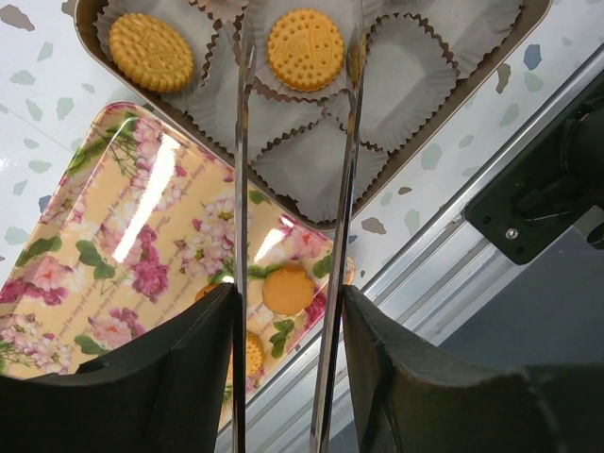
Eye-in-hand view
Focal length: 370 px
**The golden-brown round cookie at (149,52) sits toward which compass direction, west or east, if this photo was taken with the camera level and looking north?**
west

**Which side should I shove the golden-brown round cookie from, left or right, so it slides out of the frame across the more distant side edge?**
left

